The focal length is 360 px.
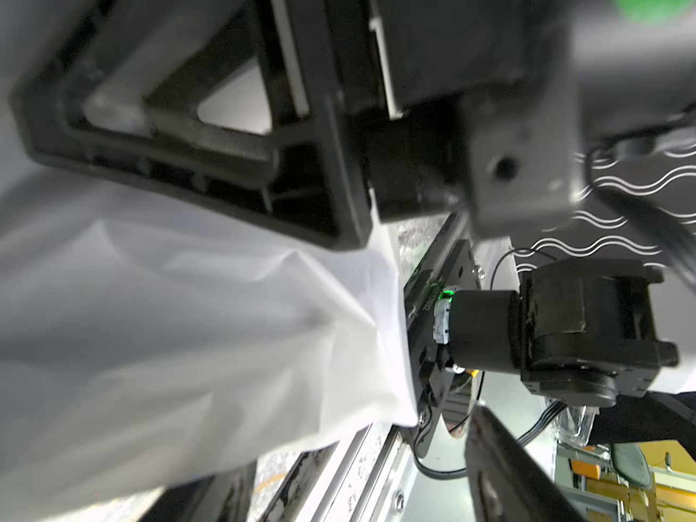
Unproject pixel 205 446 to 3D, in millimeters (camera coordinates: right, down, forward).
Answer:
(-47, 58, 129)

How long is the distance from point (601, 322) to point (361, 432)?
0.164 m

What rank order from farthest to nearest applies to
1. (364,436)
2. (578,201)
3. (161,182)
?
(364,436)
(161,182)
(578,201)

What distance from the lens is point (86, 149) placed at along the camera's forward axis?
0.079 m

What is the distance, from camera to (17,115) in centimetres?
7.9

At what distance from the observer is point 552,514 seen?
0.064 metres

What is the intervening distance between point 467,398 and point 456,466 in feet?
0.172

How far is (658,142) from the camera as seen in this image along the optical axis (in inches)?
3.07

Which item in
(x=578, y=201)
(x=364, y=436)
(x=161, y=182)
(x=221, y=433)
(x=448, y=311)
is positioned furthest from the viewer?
(x=448, y=311)

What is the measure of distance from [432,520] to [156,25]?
1.077 feet

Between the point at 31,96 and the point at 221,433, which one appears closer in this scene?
the point at 31,96

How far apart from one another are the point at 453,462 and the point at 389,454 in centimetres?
10.2

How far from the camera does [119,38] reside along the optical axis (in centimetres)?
6.9

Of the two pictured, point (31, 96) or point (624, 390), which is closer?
point (31, 96)

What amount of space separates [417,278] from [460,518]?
192 mm

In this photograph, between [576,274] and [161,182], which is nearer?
[161,182]

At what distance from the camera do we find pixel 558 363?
23.8cm

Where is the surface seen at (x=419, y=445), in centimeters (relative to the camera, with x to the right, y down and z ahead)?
(5.2, 12.3, 26.9)

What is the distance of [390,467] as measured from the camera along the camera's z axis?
25.0 centimetres

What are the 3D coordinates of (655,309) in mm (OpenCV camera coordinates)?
(192, 28, 218)

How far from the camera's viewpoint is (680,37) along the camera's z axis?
5.5 centimetres

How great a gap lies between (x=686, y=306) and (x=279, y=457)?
0.812 feet

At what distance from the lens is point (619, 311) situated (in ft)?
0.736
